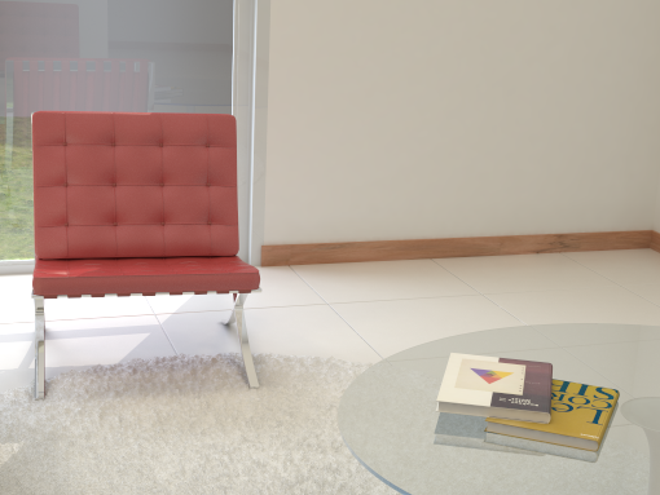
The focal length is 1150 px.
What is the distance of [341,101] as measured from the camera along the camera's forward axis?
5.10 meters

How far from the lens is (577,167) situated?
557 centimetres

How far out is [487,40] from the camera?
5.24 m

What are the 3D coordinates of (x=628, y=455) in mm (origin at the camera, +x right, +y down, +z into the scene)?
(641, 448, 2422)

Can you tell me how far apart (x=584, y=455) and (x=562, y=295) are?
8.47ft

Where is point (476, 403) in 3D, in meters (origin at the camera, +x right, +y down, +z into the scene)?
(0.33, 0.35, 2.54)

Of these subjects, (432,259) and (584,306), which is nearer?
(584,306)

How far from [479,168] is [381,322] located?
124 cm

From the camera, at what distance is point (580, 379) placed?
9.35ft

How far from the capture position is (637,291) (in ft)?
16.6

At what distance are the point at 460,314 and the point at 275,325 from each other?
77 centimetres

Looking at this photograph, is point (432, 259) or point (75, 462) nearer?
point (75, 462)

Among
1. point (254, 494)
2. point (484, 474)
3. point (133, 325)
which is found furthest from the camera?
point (133, 325)

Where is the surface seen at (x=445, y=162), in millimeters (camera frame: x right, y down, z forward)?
(543, -400, 5341)

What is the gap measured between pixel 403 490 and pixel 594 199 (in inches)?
145

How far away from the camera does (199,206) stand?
408 centimetres

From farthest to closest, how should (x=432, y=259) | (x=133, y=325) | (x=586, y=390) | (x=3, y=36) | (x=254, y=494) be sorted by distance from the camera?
1. (x=432, y=259)
2. (x=3, y=36)
3. (x=133, y=325)
4. (x=254, y=494)
5. (x=586, y=390)

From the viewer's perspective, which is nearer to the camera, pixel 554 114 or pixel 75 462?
pixel 75 462

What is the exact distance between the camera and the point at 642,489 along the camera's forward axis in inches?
89.4

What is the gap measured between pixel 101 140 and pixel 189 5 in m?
1.09

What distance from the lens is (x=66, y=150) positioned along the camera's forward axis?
399 cm

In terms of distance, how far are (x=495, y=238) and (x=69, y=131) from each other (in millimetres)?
2303

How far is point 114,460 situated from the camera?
3.21 metres
